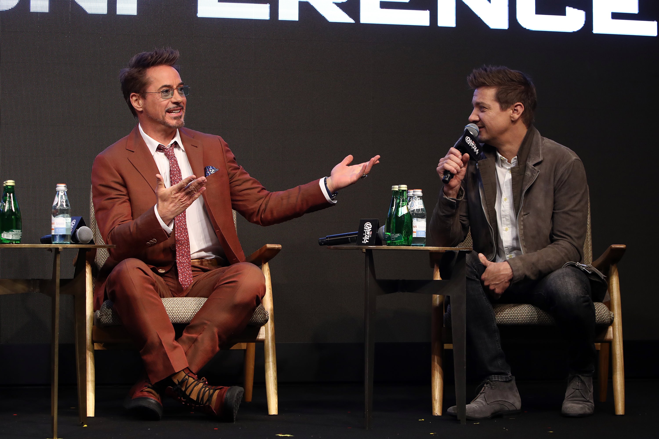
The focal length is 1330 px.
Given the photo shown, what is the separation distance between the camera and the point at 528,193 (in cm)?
509

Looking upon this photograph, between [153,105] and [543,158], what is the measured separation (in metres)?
1.57

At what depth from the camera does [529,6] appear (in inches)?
277

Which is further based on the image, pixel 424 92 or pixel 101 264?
pixel 424 92

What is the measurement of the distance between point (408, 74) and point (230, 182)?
5.35ft

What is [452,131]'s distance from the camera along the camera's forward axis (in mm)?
6871

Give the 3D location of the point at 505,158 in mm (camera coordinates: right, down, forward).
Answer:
(705, -245, 5316)

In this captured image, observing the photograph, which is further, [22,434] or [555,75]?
[555,75]

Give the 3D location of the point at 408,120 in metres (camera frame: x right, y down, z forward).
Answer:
(0.40, -0.51, 6.81)

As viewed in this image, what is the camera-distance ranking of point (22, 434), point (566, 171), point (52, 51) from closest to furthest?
point (22, 434), point (566, 171), point (52, 51)

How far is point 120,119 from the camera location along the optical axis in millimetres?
6375

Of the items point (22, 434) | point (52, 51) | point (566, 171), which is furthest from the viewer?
point (52, 51)

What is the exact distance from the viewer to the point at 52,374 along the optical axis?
12.8 ft

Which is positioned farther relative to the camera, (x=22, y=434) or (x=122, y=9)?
(x=122, y=9)

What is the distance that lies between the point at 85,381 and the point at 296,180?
2.54 m

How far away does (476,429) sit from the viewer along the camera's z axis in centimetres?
425

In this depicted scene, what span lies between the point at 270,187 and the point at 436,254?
166 cm

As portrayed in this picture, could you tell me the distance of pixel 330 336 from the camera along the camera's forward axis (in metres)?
6.59

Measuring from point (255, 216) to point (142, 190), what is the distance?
653mm

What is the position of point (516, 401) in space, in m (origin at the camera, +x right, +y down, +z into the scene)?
(0.65, 0.63, 4.61)

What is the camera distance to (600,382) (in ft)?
18.2

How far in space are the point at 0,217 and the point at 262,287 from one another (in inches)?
37.9

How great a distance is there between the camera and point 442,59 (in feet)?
22.6
